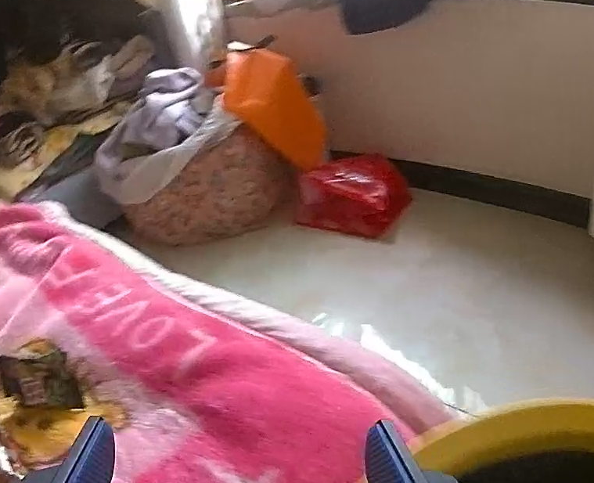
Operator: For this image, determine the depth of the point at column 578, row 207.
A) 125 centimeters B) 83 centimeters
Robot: A)
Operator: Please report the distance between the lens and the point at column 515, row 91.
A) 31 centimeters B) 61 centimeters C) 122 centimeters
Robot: C)
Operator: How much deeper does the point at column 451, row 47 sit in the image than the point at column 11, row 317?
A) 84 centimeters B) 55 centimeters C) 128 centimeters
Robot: A)
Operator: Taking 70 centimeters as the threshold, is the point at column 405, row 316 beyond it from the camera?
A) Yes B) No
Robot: A)
